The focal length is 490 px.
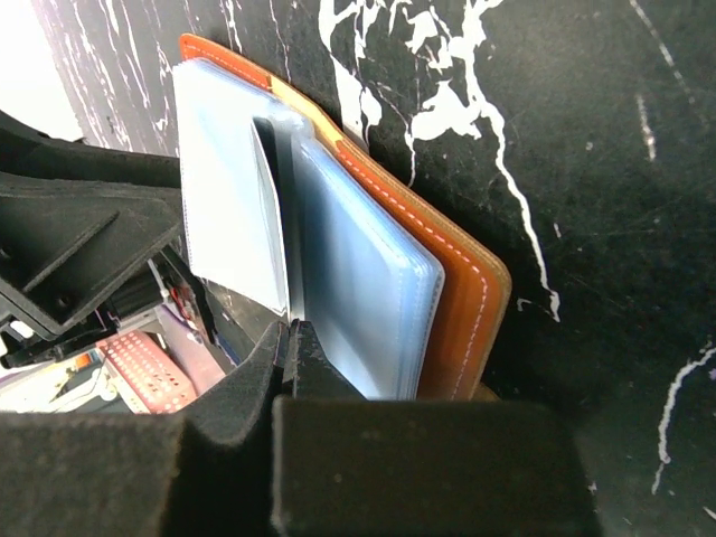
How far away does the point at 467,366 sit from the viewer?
4.15 inches

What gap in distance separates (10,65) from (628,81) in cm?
70.4

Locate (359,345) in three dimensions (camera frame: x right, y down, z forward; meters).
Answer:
(0.000, 0.020, 0.125)

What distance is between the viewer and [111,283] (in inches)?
7.85

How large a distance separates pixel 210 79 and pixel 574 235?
0.393 feet

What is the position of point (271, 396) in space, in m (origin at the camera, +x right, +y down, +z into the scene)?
(-0.015, 0.023, 0.085)

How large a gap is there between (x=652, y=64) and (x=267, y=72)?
109 millimetres

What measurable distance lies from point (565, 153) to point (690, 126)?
0.02 metres

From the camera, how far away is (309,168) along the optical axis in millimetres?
125

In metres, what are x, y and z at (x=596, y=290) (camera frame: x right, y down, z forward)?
(0.043, 0.004, 0.091)

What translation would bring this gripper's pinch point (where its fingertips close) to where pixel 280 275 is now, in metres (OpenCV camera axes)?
(-0.003, -0.017, 0.002)

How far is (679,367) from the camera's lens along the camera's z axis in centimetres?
8.5

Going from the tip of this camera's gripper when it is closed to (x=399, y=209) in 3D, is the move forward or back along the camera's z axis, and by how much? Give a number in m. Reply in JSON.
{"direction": "back", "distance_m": 0.040}

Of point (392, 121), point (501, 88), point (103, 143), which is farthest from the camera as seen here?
point (103, 143)

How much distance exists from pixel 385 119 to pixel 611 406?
0.08 m

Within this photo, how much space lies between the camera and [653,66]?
69 millimetres

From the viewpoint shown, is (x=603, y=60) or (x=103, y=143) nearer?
(x=603, y=60)

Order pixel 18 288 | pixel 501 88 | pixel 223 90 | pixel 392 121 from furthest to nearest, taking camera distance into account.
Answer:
pixel 18 288 > pixel 223 90 > pixel 392 121 > pixel 501 88

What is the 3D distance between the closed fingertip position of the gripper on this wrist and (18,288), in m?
0.12

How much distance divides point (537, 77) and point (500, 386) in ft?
0.25

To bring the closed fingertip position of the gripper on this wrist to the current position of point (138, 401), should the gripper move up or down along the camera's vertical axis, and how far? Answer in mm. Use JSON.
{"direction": "down", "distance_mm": 198}

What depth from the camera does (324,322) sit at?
14.3 cm

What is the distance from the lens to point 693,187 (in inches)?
2.82

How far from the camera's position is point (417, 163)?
0.12 m

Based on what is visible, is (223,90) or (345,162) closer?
(345,162)

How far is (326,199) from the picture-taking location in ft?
0.39

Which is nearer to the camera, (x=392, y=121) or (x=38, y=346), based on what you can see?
(x=392, y=121)
